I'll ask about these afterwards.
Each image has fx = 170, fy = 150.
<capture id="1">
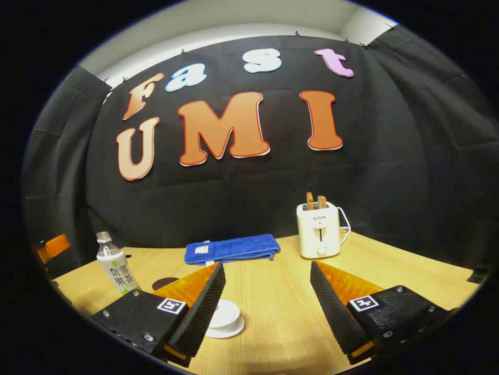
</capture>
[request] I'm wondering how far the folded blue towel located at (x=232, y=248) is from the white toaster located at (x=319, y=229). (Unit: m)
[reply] 0.343 m.
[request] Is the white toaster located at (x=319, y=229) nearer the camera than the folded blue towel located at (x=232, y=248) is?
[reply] Yes.
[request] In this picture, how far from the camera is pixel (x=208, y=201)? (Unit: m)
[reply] 0.694 m.
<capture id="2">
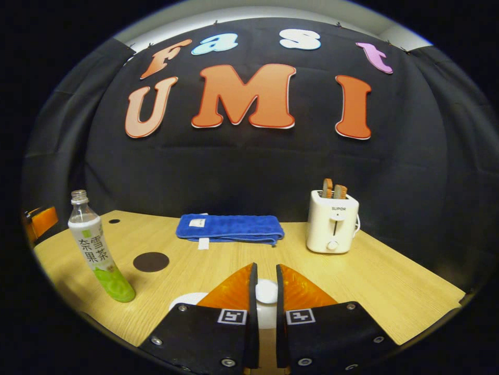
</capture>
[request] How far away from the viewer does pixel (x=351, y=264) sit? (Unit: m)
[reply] 0.313 m.
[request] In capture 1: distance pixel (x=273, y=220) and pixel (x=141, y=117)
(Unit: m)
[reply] 0.900 m.
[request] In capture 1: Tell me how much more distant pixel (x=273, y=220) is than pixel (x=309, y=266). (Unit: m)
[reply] 0.301 m.
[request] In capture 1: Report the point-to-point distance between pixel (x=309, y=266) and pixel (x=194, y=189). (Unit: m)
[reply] 0.551 m.
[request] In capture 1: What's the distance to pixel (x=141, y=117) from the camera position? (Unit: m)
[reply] 0.670 m.
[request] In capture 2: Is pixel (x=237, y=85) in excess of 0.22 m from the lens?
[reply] Yes.
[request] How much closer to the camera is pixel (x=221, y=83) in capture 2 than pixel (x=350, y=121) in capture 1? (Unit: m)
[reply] 0.082 m.
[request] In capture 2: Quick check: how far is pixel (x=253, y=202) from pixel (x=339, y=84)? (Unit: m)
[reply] 0.676 m.
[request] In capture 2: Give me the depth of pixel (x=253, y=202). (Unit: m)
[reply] 0.659 m.
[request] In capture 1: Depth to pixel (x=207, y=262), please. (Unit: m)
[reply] 0.522 m.
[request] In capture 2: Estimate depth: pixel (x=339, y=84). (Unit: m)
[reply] 0.485 m.
